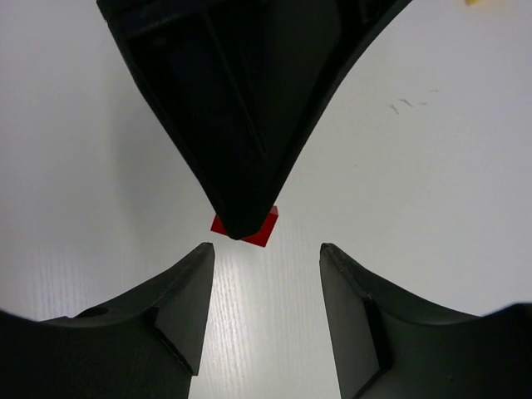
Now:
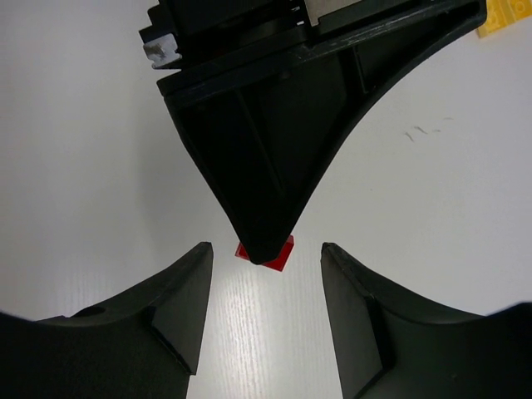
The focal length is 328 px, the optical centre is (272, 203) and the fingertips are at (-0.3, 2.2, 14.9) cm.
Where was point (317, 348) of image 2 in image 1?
[300, 330]
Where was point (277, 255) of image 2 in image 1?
[259, 228]
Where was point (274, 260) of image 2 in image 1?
[256, 234]
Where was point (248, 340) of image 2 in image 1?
[229, 324]
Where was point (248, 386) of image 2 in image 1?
[230, 371]
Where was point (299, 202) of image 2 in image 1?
[284, 166]
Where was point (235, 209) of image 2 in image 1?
[209, 173]
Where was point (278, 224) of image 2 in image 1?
[259, 191]
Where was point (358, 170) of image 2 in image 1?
[342, 145]
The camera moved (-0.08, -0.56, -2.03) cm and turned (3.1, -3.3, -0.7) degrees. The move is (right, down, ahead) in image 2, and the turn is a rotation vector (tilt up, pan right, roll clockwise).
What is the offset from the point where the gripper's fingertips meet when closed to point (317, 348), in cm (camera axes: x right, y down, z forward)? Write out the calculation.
Match in image 1: (300, 330)
Lens distortion: small
With the camera's turn undone = (300, 330) rotated by (-3.1, 3.3, 0.7) degrees = (318, 352)
Disparity in y = 352 - 348 = 4 px, too small to triangulate
Estimated depth ~ 34.5 cm
Right of the camera ~ 4.8 cm
Down from the camera ~ 15.4 cm
From the fingertips = (right, down, depth) - fingertips = (4.8, 15.4, 34.5) - (-0.3, 2.2, 14.9) = (5.1, 13.2, 19.6) cm
Would the fingertips close on that exact spot? no
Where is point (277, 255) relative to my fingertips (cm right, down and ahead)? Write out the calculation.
Match in image 1: (259, 228)
Lens distortion: small
With the camera's turn undone = (259, 228) rotated by (-3.1, 3.3, 0.7) degrees = (277, 246)
Disparity in y = 246 - 255 = -9 px, too small to triangulate
Estimated depth ~ 14.8 cm
Right of the camera = (x - centre x) * depth / focal length = (277 - 272) * 14.8 / 328 = 0.2 cm
Down from the camera = (y - centre y) * depth / focal length = (255 - 203) * 14.8 / 328 = 2.3 cm
From the fingertips = (right, down, depth) - fingertips = (0.2, 2.3, 14.8) - (-0.3, 2.2, 14.9) = (0.5, 0.1, -0.1) cm
Would the fingertips close on that exact spot? yes
